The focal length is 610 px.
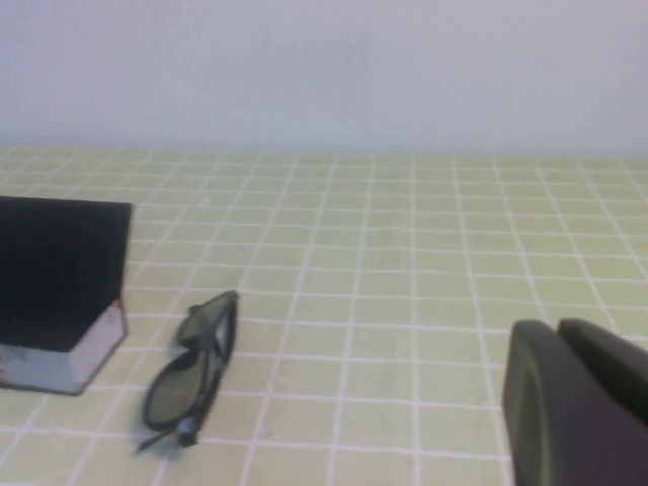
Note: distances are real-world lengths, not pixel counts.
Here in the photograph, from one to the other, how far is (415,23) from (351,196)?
214 mm

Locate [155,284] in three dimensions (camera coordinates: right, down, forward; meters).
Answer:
(-0.140, 0.024, 0.518)

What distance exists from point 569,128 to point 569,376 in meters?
0.725

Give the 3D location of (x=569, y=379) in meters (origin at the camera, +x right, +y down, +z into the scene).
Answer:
(0.035, 0.017, 0.087)

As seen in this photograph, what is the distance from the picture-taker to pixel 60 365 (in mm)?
399

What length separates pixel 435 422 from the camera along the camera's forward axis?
374mm

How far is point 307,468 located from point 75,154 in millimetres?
586

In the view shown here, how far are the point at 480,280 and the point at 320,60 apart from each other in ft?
1.183

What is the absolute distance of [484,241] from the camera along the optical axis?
56.8cm

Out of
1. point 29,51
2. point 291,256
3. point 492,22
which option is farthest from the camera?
point 29,51

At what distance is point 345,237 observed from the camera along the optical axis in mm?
582

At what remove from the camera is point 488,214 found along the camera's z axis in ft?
2.024

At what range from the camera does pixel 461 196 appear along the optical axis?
0.654 metres

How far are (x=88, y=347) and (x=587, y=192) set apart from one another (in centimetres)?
51.4

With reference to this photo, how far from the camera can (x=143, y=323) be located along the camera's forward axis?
0.472 meters

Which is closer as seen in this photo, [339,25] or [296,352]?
[296,352]

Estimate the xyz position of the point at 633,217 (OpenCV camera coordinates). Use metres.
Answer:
(0.303, -0.038, 0.603)

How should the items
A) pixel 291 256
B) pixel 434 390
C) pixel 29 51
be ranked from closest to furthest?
pixel 434 390 → pixel 291 256 → pixel 29 51

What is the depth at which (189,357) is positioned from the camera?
0.407m

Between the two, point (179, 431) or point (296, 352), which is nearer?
point (179, 431)

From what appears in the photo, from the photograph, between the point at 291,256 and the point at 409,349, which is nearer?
the point at 409,349

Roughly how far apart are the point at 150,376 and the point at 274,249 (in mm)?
184

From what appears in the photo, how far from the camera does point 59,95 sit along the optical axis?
0.789 metres
